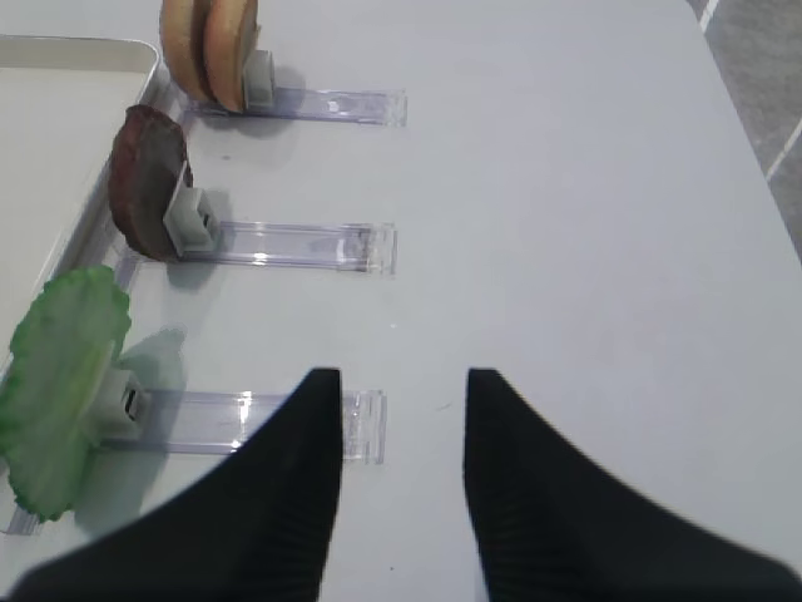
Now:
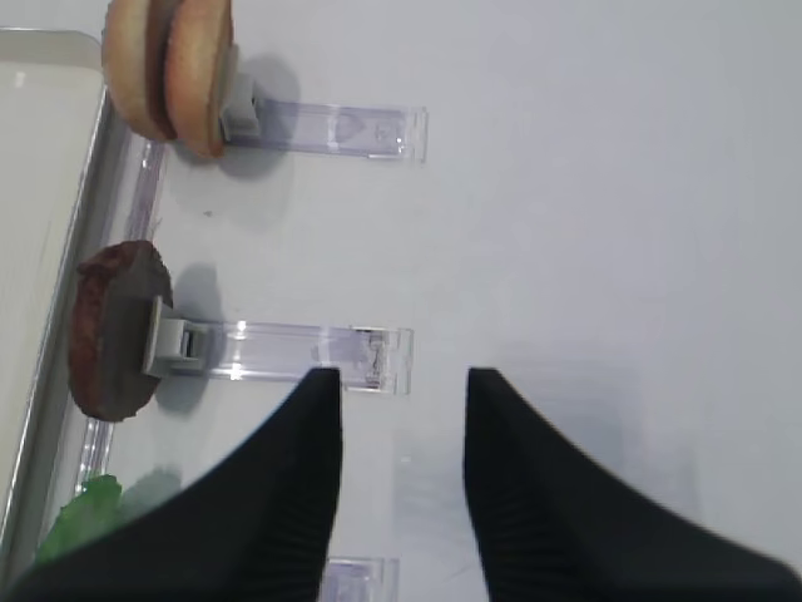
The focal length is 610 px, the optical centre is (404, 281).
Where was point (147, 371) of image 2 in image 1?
[167, 225]
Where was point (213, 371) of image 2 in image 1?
[221, 259]
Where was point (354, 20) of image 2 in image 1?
[348, 47]
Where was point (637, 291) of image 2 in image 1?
[590, 200]
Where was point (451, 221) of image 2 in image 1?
[429, 159]
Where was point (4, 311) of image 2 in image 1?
[43, 220]
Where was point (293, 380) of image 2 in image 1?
[292, 265]
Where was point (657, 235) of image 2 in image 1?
[601, 165]
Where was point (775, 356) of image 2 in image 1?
[717, 242]
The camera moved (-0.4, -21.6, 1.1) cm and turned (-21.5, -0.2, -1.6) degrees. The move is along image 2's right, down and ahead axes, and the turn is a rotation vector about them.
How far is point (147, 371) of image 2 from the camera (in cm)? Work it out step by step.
In image 1: (167, 225)
Lens distortion: small
With the camera's turn undone = (167, 225) rotated by (21.5, 0.2, 1.6) degrees = (147, -34)
Shift in y = -34 − 371 = -405 px
Pixels from centre = -34 − 281 = -315 px
Depth = (focal length × move down − pixels from centre × move ahead) / shift = (610 × (-21.6) − (-315) × 1.1) / (-405) = (-13176 − (-346.5)) / (-405) = -12829.5 / (-405) = 31.7 cm
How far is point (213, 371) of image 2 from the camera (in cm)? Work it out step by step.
In image 1: (221, 259)
Lens distortion: small
With the camera's turn undone = (221, 259) rotated by (21.5, 0.2, 1.6) degrees = (211, 9)
Shift in y = 9 − 371 = -362 px
Pixels from centre = 9 − 281 = -272 px
Depth = (focal length × move down − pixels from centre × move ahead) / shift = (610 × (-21.6) − (-272) × 1.1) / (-362) = (-13176 − (-299.2)) / (-362) = -12876.8 / (-362) = 35.6 cm
